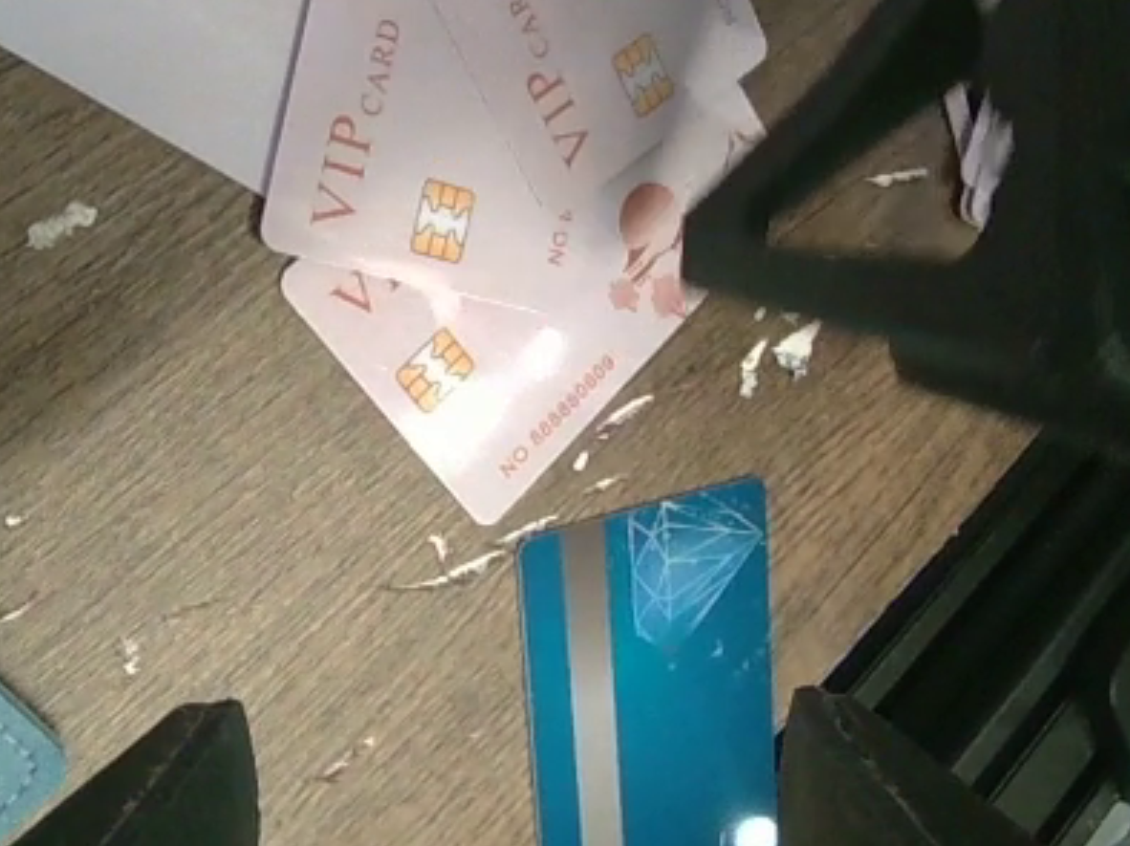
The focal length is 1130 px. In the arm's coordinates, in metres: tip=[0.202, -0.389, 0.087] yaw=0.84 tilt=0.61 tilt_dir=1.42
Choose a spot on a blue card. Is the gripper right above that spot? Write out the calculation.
Blue card: pixel (646, 603)
Spot straight below the gripper: (243, 547)
Error right in the picture ≈ 0.073 m
Error up in the picture ≈ -0.021 m
Picture right, in the arm's axes = (cos(yaw), sin(yaw)) = (cos(0.84), sin(0.84)) = (0.667, 0.745)
Picture up, in the arm's axes = (-sin(yaw), cos(yaw)) = (-0.745, 0.667)
Move = error right × picture right + error up × picture up = 0.073 × (0.667, 0.745) + (-0.021) × (-0.745, 0.667) = (0.064, 0.040) m
Goal = tip + move = (0.202, -0.389) + (0.064, 0.040) = (0.266, -0.349) m
Distance to move = √(0.064² + 0.040²) = 0.075 m
Lined up (within 0.02 m)? 0.075 ≥ 0.02, so no
